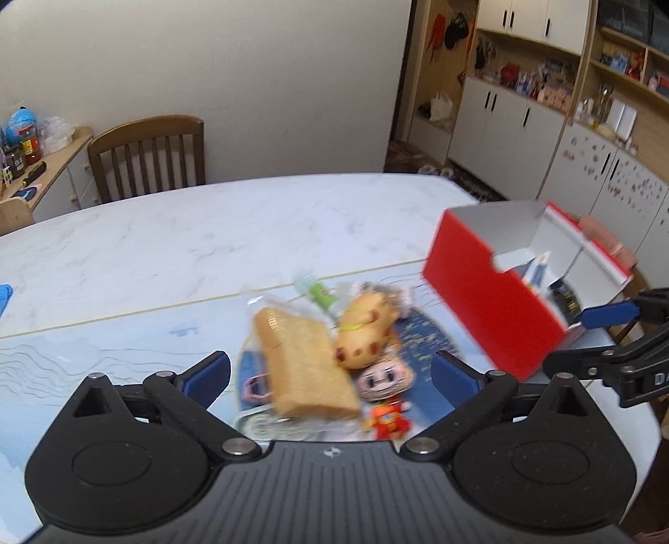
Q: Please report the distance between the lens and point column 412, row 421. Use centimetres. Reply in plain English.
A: About 27.4 centimetres from the camera.
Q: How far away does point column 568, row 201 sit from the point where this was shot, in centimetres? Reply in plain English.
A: It's about 156.9 centimetres away.
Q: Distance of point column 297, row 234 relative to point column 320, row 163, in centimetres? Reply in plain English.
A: I'd say 98.7 centimetres.
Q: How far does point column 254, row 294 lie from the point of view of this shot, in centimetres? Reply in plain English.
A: That's 37.5 centimetres.
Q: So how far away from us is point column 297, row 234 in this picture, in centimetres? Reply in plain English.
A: About 47.4 centimetres.
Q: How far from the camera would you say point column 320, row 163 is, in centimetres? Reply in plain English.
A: Close to 135.1 centimetres.
